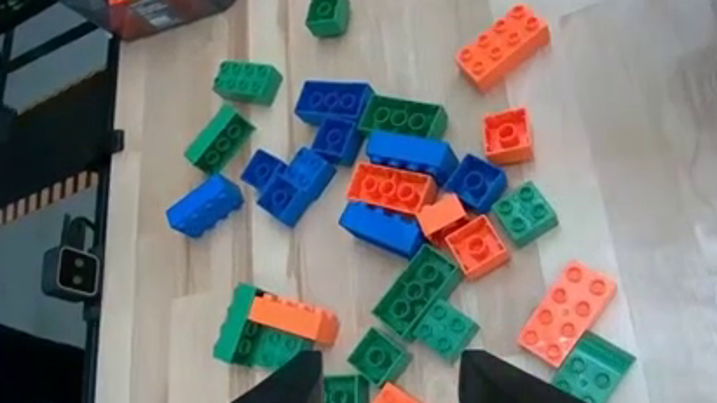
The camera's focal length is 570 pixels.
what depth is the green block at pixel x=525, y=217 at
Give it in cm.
38.4 cm
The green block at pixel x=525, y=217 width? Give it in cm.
3.3 cm
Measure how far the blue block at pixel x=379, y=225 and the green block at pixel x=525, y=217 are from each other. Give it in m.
0.103 m
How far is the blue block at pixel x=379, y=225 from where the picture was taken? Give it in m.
0.416 m
